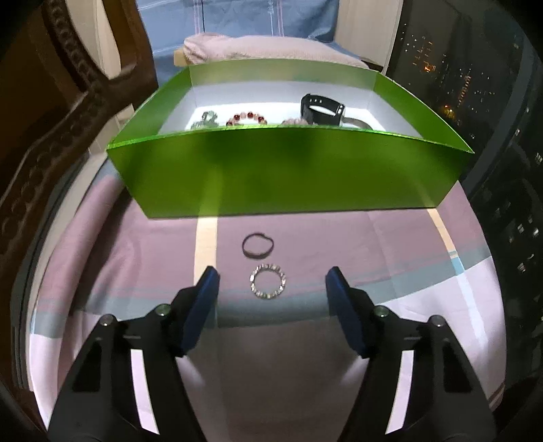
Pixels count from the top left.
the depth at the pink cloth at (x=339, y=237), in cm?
14.4 cm
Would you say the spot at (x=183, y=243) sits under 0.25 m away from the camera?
Yep
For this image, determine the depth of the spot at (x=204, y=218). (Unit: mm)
150 mm
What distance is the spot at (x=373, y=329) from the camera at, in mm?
67 mm
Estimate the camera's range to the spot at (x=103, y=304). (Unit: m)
0.099 m
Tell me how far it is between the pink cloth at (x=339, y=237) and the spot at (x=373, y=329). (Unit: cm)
8.3 cm
